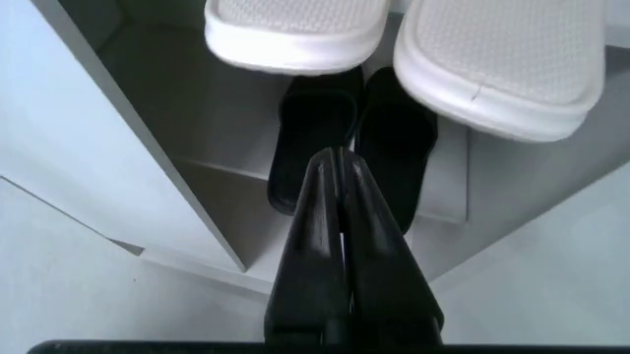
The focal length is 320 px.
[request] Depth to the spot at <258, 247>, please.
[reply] 527 millimeters.
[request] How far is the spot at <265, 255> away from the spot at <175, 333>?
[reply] 231 millimeters.
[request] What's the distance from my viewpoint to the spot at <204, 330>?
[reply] 558 millimeters.
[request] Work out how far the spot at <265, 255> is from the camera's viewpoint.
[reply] 518 millimeters.
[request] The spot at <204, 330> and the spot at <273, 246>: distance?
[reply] 203 millimeters.
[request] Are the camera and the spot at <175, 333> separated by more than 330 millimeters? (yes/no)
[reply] Yes.
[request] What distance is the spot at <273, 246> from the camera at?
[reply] 529 millimeters.
